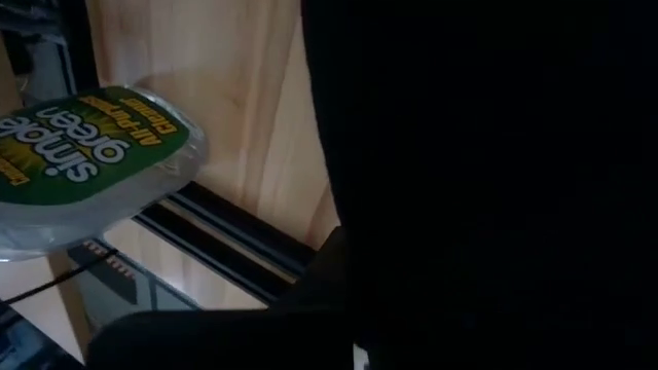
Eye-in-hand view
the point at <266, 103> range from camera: 225 mm
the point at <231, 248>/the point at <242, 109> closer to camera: the point at <242, 109>
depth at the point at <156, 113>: 249 mm
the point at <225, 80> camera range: 231 mm
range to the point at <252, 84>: 223 mm
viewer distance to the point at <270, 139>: 238 mm
